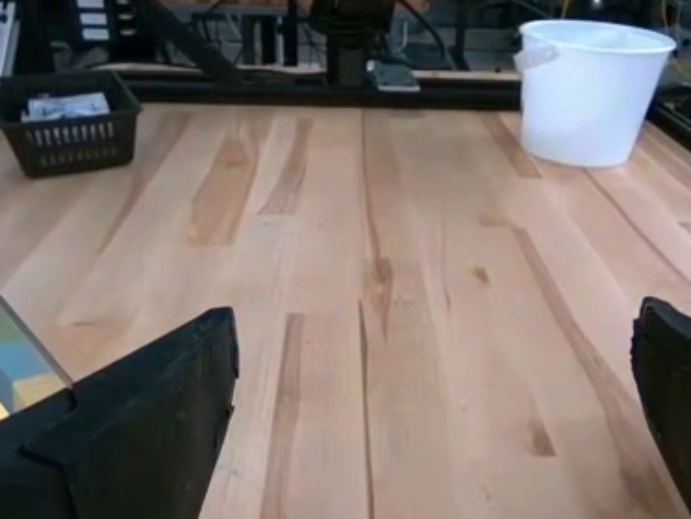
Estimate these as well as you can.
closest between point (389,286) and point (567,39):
Point (389,286)
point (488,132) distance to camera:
25.7 inches
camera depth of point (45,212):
18.8 inches
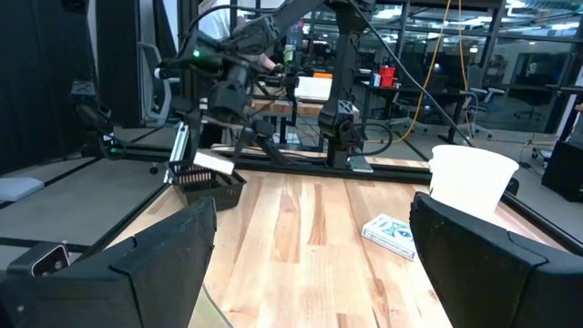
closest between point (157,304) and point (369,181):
Point (157,304)
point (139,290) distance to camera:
2.4 inches
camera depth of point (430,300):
14.5 inches
